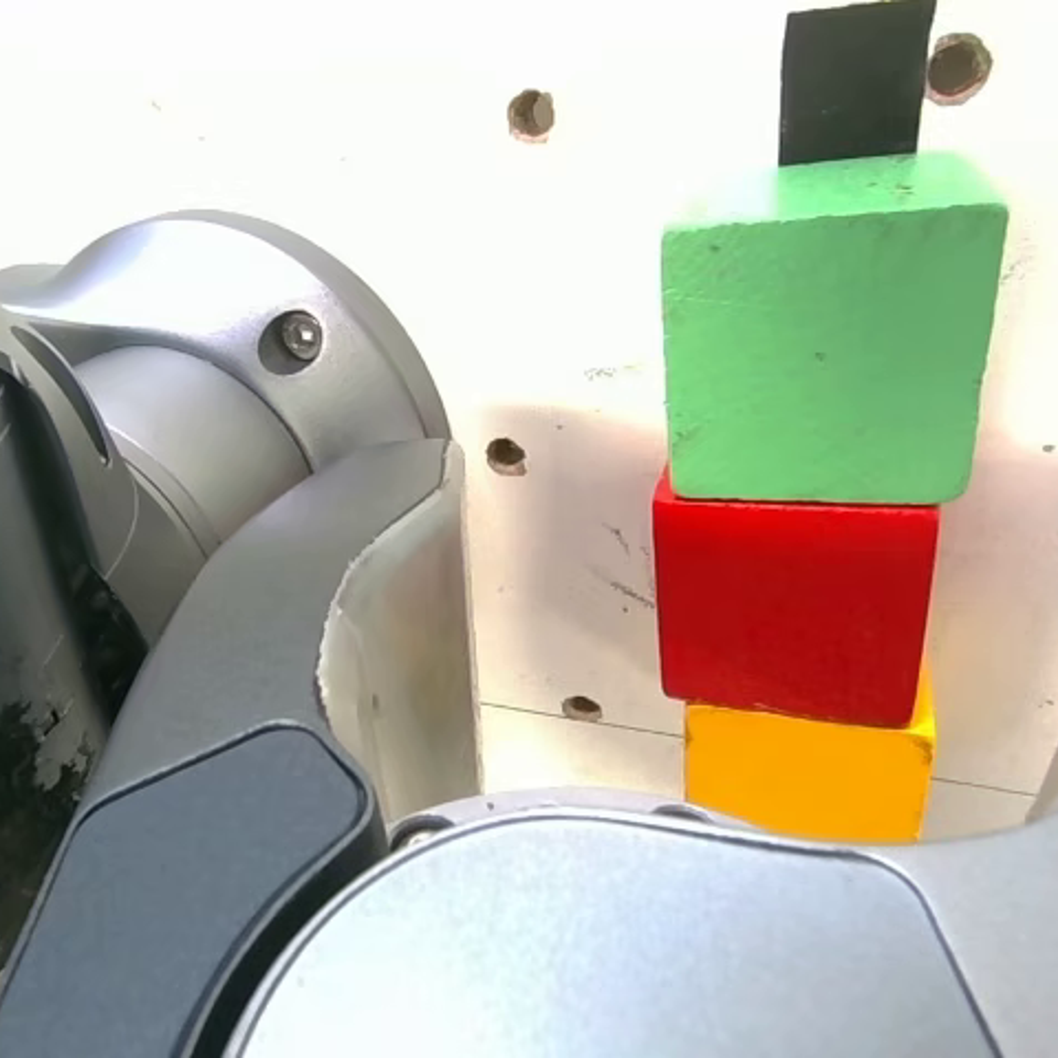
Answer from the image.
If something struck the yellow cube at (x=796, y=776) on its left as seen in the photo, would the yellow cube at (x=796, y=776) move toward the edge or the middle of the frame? the edge
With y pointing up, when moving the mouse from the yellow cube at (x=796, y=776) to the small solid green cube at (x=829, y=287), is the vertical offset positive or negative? positive
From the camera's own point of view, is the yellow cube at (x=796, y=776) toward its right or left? right
